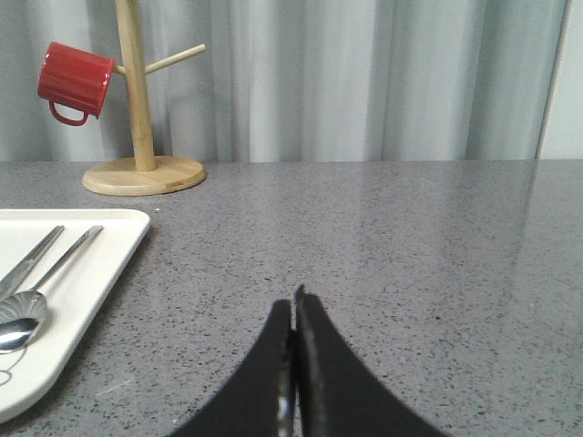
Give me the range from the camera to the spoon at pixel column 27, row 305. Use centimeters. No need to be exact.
Depth: 29 centimeters.
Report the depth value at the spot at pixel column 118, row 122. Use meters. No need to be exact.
Close to 0.66 meters.
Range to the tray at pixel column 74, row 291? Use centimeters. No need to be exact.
It's roughly 33 centimeters from the lens.
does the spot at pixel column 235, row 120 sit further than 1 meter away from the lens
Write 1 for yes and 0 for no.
0
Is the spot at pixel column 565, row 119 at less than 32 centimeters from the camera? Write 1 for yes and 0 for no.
0
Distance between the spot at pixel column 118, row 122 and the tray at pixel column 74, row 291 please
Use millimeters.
Around 388 millimeters.
